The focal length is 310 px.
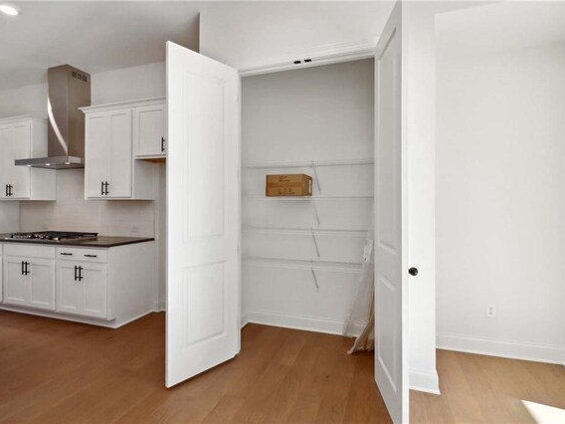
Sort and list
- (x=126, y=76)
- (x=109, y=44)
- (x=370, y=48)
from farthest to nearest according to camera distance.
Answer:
(x=126, y=76)
(x=109, y=44)
(x=370, y=48)

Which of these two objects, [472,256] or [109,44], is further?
[109,44]

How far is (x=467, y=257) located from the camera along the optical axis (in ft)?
9.04

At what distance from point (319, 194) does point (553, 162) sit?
200 centimetres

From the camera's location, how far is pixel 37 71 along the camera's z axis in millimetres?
4222

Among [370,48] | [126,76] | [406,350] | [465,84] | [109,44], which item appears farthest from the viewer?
[126,76]

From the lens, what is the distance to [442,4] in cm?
210

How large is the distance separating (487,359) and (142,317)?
3576 mm

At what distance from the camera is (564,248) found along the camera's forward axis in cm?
254

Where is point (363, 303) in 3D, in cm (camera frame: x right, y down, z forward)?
(79, 88, 300)

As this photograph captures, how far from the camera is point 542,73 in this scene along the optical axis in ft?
8.44

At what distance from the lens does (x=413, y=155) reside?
2.18m

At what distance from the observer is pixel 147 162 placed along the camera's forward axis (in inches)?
149

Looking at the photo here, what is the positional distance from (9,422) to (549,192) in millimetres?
4152

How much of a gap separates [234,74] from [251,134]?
2.96 ft

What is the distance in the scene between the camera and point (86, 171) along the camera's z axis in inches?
150

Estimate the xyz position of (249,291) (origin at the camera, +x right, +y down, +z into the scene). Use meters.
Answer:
(-0.37, 0.89, 3.53)

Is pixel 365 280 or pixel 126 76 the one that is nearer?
pixel 365 280

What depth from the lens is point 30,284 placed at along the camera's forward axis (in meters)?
3.73

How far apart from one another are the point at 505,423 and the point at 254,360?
5.75 ft

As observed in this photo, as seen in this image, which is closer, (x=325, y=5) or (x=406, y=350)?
(x=406, y=350)

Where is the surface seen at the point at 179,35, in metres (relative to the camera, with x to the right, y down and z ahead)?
(-1.09, -1.87, 3.32)

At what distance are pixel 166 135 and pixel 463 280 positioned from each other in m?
2.75
